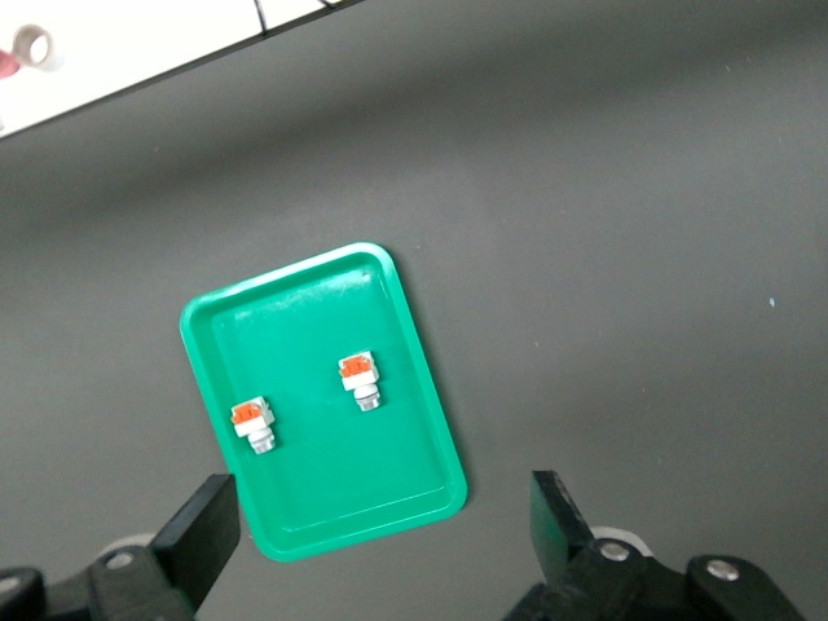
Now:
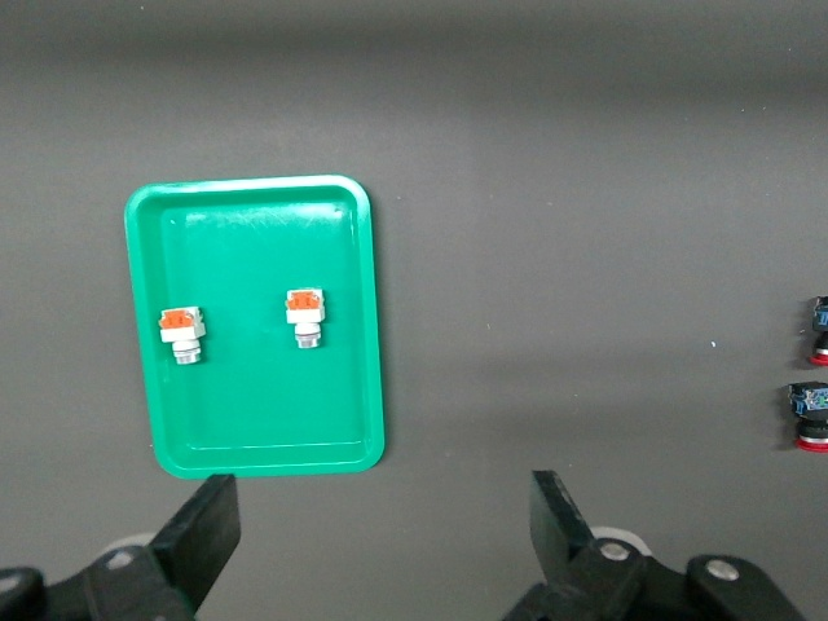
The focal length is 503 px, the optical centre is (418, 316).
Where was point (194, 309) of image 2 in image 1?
[259, 399]
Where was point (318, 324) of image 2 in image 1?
[374, 384]
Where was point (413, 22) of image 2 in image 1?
[389, 87]
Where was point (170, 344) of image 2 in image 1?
[245, 437]
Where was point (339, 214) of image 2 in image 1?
[368, 277]
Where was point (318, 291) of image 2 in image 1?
[367, 354]
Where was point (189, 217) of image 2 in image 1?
[236, 317]
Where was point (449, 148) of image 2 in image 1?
[452, 188]
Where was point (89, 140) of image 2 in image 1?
[137, 273]
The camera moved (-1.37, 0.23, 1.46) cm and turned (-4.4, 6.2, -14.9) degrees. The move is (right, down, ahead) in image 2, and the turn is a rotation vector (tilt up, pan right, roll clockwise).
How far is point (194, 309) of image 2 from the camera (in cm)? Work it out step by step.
Same point in image 1: (259, 399)
Lens distortion: small
Corrected for the turn = (259, 399) rotated by (4.4, -6.2, 14.9) degrees = (187, 311)
Shift in x = 187 - 194 = -7 px, too small to triangulate
Depth ~ 55.5 cm
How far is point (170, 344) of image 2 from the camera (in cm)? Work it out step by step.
Same point in image 1: (245, 437)
Lens distortion: small
Corrected for the turn = (245, 437) rotated by (4.4, -6.2, 14.9) degrees = (163, 345)
Shift in x = 163 - 170 = -7 px, too small to triangulate
Depth ~ 56.9 cm
